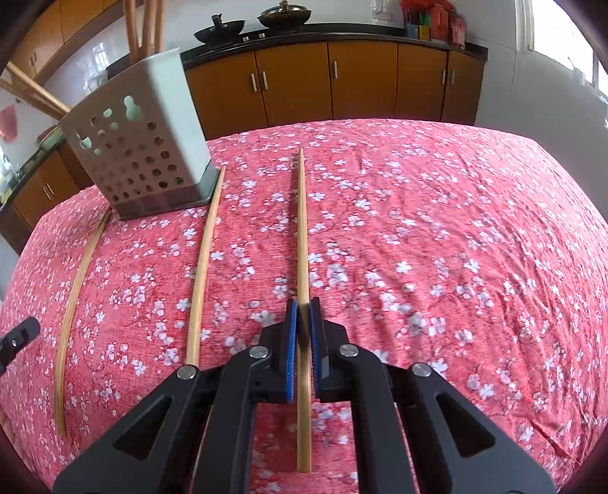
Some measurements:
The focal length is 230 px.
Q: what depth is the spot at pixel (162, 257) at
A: The spot at pixel (162, 257) sits 16.7 cm from the camera.
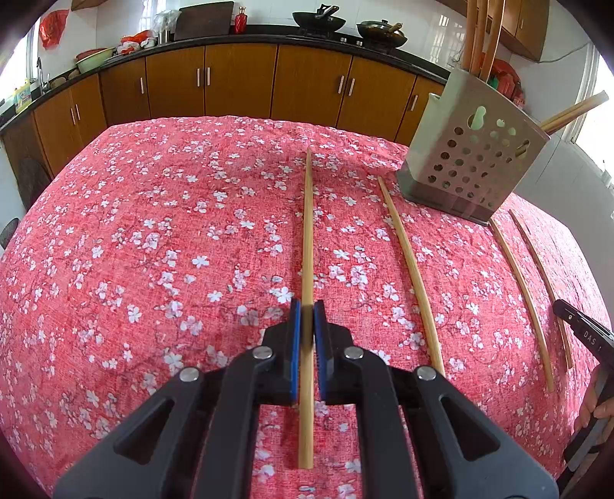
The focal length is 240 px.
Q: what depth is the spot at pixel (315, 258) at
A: The spot at pixel (315, 258) sits 15.6 cm from the camera.
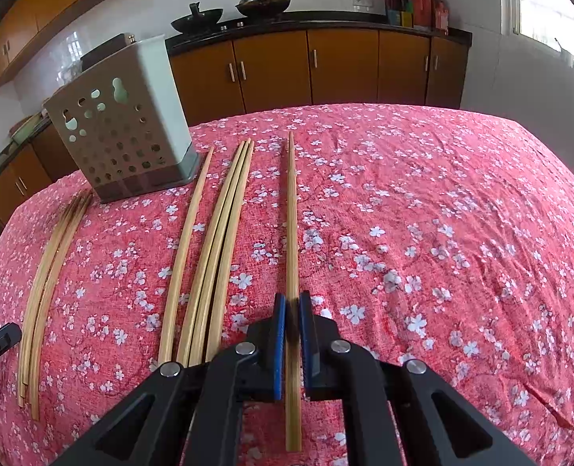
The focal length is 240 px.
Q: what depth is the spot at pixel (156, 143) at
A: The spot at pixel (156, 143) sits 18.5 cm from the camera.
